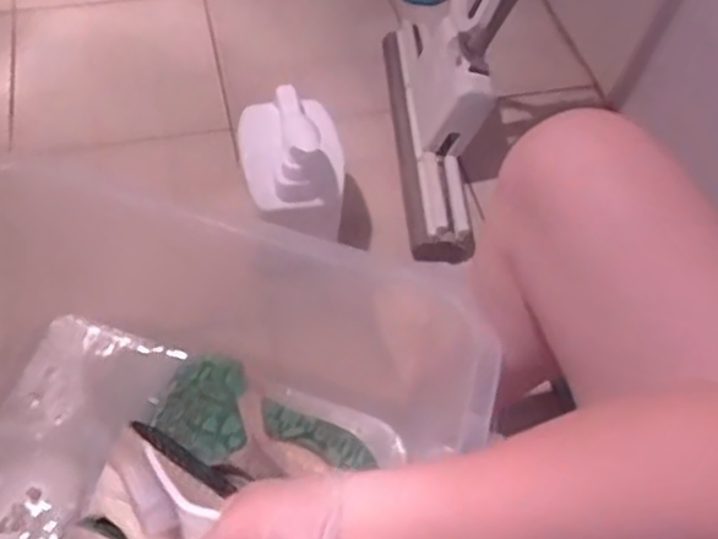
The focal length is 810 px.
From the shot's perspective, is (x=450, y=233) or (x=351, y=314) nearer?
(x=351, y=314)

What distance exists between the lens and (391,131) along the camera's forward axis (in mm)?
1140

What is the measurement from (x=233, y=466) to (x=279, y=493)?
30.5cm

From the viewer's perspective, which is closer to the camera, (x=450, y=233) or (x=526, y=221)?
(x=526, y=221)

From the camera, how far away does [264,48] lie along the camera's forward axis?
1201mm

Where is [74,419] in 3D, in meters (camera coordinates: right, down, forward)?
(-0.278, 0.144, 0.798)

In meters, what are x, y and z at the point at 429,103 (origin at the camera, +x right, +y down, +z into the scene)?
(0.090, -0.216, 1.039)

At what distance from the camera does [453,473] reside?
43.7 centimetres

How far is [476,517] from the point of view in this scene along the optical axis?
429 mm

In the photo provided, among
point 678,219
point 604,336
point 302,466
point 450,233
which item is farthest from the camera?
point 450,233

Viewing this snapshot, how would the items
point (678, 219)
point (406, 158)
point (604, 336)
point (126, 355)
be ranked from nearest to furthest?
point (678, 219) → point (604, 336) → point (126, 355) → point (406, 158)

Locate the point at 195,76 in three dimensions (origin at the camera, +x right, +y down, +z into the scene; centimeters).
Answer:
(-24.6, -29.0, 118.3)

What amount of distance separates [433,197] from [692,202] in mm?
547

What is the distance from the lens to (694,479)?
1.267 ft

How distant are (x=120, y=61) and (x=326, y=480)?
0.90 meters

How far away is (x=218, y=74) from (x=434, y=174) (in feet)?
1.25

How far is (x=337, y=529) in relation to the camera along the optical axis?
1.471ft

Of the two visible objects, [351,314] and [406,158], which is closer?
[351,314]

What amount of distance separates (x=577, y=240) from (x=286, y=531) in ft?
0.79

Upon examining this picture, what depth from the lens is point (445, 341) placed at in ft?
2.68

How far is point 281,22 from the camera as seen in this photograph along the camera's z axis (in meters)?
1.22

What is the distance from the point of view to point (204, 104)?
1.17 metres

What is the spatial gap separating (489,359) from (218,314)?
0.39 meters
